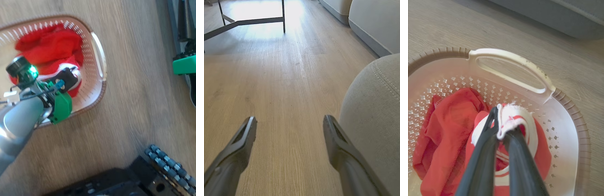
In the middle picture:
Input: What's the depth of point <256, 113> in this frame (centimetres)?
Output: Roughly 67.7 centimetres
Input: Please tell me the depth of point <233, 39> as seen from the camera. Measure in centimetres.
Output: Roughly 131.3 centimetres
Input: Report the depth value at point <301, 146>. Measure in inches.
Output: Roughly 22.0 inches
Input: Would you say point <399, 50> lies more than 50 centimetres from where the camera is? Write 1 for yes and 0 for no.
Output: 1
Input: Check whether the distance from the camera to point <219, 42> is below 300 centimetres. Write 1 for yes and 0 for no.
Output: 1
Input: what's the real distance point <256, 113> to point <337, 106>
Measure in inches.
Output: Roughly 13.2 inches
